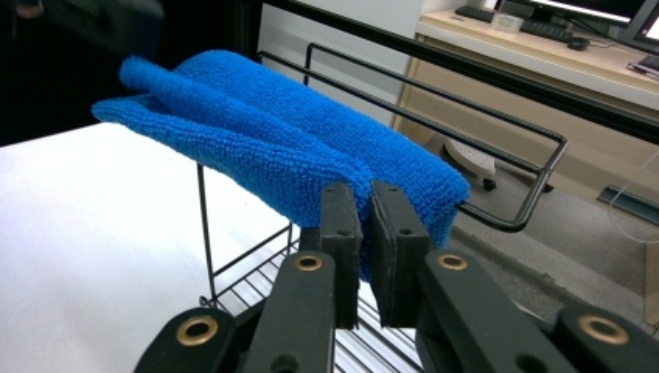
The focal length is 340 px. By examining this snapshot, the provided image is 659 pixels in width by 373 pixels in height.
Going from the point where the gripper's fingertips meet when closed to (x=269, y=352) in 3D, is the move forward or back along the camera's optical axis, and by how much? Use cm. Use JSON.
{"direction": "back", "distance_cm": 6.8}

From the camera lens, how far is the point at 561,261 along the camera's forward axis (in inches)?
53.82

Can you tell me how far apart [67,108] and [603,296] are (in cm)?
219.0

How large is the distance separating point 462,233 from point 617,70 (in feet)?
2.469

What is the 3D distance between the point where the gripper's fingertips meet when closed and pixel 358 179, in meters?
0.010

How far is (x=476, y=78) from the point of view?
3.062ft

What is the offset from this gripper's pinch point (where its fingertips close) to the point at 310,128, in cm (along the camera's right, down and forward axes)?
(-1.7, -3.1, 3.2)

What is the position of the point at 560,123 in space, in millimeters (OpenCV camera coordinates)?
(776, -210, 1125)

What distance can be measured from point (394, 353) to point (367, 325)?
38 mm

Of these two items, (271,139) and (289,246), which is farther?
(289,246)

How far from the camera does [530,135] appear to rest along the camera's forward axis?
120.4 centimetres

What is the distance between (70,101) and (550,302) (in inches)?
77.53

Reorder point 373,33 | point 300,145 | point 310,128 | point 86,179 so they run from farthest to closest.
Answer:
point 373,33 > point 86,179 > point 310,128 > point 300,145

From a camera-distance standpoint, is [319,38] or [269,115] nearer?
[269,115]

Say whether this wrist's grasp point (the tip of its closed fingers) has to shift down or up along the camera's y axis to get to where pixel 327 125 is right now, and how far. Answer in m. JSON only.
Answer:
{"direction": "up", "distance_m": 0.032}

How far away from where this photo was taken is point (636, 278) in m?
1.347

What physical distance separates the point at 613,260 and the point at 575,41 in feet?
3.047

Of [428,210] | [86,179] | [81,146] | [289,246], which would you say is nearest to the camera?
[428,210]

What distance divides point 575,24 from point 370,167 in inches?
66.01

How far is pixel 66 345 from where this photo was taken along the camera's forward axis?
30.8cm

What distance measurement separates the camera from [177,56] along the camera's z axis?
1.466m

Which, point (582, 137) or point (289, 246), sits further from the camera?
point (582, 137)

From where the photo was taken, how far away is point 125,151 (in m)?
0.550

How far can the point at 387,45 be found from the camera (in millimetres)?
1071

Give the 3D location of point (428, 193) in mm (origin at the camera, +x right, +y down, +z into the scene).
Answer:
(30, 2, 102)

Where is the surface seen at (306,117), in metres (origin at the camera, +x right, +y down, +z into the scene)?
(-0.010, -0.030, 0.149)

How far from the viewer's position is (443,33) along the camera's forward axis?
120.4 cm
